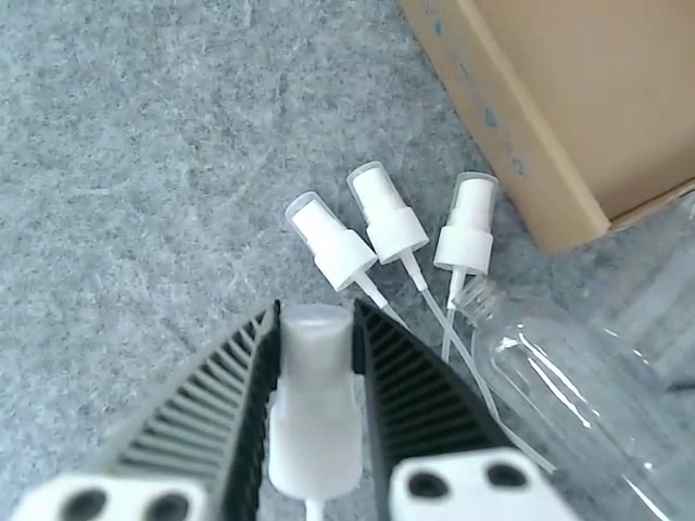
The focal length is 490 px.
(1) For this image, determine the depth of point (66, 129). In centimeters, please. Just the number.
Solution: 23.7
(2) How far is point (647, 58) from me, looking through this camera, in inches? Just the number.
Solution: 9.3
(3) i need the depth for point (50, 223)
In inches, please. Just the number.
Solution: 9.1
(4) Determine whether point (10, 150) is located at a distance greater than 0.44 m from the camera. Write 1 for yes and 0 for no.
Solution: 0
